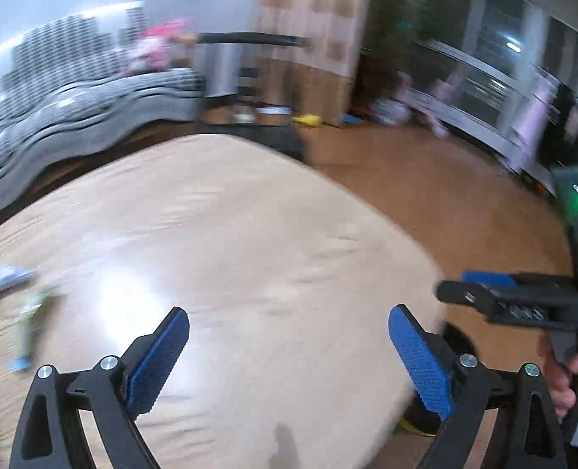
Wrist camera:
range the pale wooden table at pixel x=268, y=233 to the spot at x=82, y=354: 9.1 inches
dist the spot at x=446, y=78 to the spot at x=77, y=263: 124.4 inches
the spot at x=332, y=22 depth (from camera): 51.5 inches
